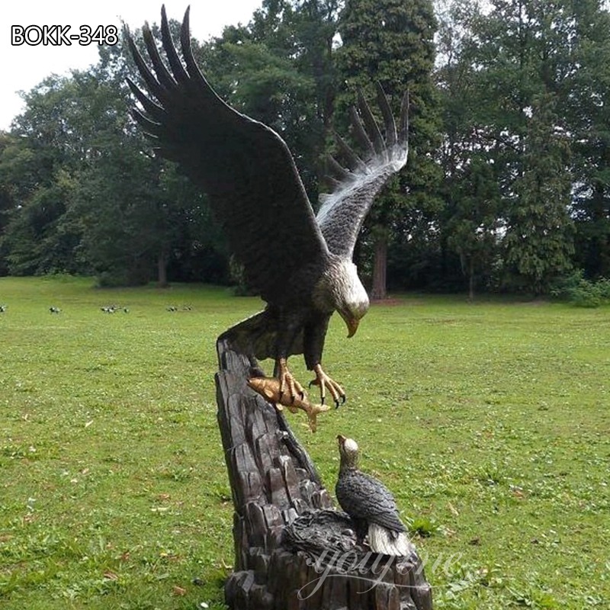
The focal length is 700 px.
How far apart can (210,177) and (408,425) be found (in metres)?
4.60

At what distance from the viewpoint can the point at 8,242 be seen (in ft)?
119

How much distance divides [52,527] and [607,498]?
394cm

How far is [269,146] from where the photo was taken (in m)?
3.00

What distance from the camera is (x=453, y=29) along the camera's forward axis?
963 inches

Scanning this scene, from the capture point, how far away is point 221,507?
5.14 m

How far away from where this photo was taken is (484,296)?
22.5m

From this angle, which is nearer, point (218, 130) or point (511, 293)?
point (218, 130)

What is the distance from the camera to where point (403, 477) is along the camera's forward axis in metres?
5.66

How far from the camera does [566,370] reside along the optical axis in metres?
10.1

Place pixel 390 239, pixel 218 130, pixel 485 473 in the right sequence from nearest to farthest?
pixel 218 130 → pixel 485 473 → pixel 390 239

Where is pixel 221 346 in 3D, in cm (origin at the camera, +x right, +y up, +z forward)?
(-45, -23, 383)

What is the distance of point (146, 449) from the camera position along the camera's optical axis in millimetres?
6453

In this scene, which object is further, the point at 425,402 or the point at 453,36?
the point at 453,36

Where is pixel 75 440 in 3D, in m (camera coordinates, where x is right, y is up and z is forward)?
(-2.19, -1.29, 6.71)

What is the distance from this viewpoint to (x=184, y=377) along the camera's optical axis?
9656mm

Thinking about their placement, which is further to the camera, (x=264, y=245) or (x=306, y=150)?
(x=306, y=150)

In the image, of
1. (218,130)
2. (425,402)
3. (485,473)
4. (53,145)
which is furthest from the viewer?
(53,145)

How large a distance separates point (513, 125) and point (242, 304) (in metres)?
10.4

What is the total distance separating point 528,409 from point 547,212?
13624 mm

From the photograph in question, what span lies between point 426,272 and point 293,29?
9.26 m

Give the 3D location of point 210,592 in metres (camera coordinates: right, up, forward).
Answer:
(-0.52, -1.60, 3.91)

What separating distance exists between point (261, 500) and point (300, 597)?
0.64m
